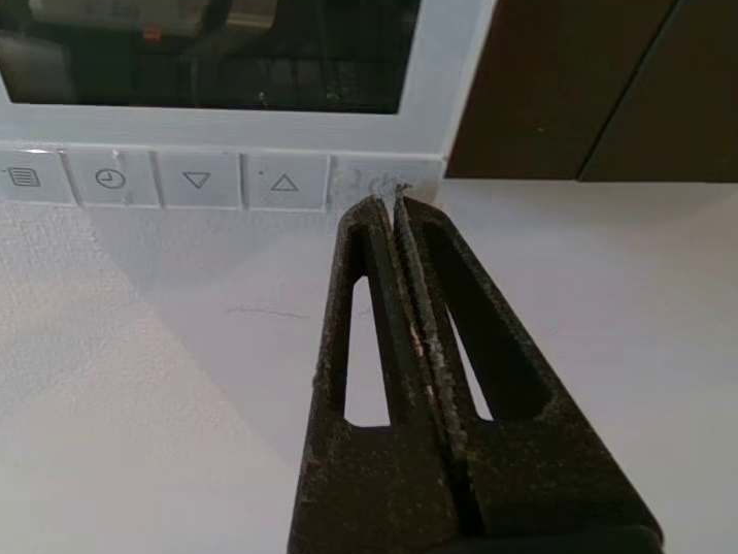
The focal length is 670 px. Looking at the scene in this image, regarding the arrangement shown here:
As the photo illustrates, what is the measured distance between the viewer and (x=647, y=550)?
0.07m

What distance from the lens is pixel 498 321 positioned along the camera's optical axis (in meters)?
0.10

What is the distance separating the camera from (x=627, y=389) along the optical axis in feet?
0.80

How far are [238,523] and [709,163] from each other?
0.918 ft

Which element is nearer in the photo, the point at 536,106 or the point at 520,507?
the point at 520,507

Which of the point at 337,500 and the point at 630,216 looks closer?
the point at 337,500

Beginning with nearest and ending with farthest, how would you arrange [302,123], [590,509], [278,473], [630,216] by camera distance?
[590,509], [302,123], [630,216], [278,473]

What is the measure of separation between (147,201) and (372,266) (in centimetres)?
4.1

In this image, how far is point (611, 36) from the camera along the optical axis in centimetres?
10.8

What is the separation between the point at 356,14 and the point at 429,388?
0.05 meters

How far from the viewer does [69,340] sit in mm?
197

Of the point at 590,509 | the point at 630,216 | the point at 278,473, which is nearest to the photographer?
the point at 590,509

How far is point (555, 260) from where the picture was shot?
0.18m

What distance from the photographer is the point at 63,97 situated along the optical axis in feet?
0.31

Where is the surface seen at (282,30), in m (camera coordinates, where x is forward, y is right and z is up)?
(0.090, -0.012, 0.034)

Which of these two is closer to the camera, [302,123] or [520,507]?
[520,507]

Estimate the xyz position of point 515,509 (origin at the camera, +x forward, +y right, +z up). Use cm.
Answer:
(7.6, 1.6, -2.5)

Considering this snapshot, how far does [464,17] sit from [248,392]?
16.5cm

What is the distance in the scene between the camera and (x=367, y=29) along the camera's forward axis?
91 millimetres

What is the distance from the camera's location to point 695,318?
20.7cm

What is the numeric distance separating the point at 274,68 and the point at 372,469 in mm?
57

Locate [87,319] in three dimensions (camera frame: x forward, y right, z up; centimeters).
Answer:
(18.8, -8.3, -1.3)

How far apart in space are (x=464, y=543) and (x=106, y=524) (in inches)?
12.19
